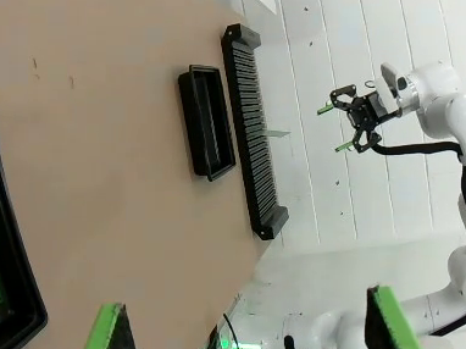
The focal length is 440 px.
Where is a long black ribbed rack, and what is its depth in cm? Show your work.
Pixel: (268, 216)
Edge pixels: (237, 25), (272, 238)
Size in the image = √((272 - 237)² + (238 - 25)²) = 216 px
Physical size ≈ 47.2 cm
Depth = focal length × physical size / size in the image = 440 × 47.2 / 216 = 96.1 cm
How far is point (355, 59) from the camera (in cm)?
200.1
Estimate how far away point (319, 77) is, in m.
2.063
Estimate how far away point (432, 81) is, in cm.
89.8
